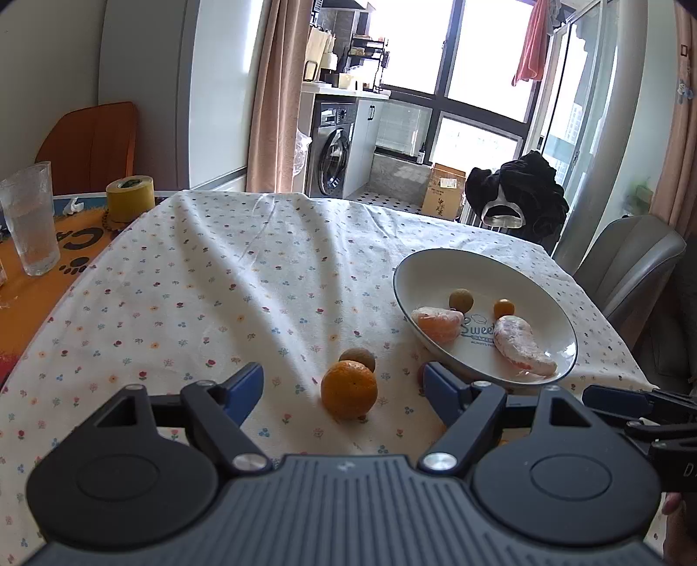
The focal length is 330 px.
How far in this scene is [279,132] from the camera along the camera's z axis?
1.13m

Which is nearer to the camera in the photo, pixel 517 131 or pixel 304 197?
pixel 304 197

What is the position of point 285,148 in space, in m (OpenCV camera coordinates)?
(-0.241, -0.578, 1.218)

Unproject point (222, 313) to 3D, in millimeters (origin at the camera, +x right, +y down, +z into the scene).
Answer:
(-109, 21, 275)

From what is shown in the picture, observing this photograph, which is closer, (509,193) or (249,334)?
(249,334)

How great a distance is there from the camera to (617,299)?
73.9cm

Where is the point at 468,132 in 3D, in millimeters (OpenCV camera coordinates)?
(1066, -1367, 2416)

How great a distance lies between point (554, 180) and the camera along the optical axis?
3.453 ft

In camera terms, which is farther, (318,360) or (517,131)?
(517,131)

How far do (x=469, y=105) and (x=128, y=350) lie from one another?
111.90 inches

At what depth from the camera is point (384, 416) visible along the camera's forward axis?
0.722 feet

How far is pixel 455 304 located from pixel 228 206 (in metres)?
0.36

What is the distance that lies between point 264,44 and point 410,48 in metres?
1.96

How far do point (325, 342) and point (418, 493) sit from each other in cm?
22.5

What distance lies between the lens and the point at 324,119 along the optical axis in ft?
5.08

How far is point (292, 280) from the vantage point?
33.7 cm

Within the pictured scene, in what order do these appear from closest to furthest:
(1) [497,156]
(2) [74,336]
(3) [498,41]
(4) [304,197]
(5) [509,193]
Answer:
(2) [74,336]
(4) [304,197]
(5) [509,193]
(3) [498,41]
(1) [497,156]

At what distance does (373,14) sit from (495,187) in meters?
2.26

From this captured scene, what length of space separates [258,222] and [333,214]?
109mm

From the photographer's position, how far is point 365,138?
231.7 centimetres

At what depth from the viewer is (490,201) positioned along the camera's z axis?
1.15 m

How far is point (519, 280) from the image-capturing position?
1.152ft

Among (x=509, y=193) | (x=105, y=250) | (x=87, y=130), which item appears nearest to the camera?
(x=105, y=250)
